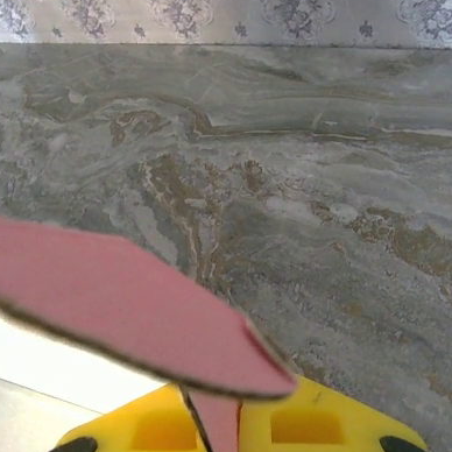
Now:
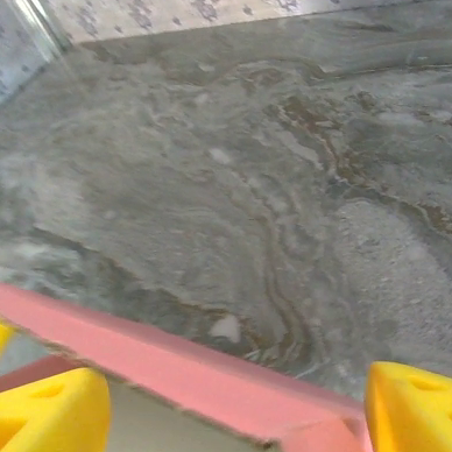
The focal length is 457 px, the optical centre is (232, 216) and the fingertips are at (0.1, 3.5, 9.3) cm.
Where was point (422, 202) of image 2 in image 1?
[300, 356]
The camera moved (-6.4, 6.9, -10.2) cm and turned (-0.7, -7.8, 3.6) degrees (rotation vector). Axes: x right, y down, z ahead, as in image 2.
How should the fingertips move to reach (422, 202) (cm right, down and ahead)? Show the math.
In image 1: (300, 356)
Lens distortion: small
With the camera's turn undone = (300, 356) rotated by (0.7, 7.8, -3.6) degrees = (374, 348)
Parallax in y = 348 − 202 = 146 px
Pixels from centre = 348 − 216 = 132 px
Depth = (focal length × move down − pixels from centre × move ahead) ÷ parallax = (457 × 6.9 − 132 × (-10.2)) ÷ 146 = (3153.3 − (-1346.4)) ÷ 146 = 4499.7 ÷ 146 = 30.8 cm
Right of the camera = (x − centre x) × depth ÷ focal length = (422 − 232) × 30.8 ÷ 457 = 12.8 cm
Down from the camera = (y − centre y) × depth ÷ focal length = (202 − 216) × 30.8 ÷ 457 = -0.9 cm
From the fingertips = (right, down, depth) − fingertips = (12.8, -0.9, 30.8) − (0.1, 3.5, 9.3) = (12.7, -4.4, 21.5) cm
Between the fingers? no
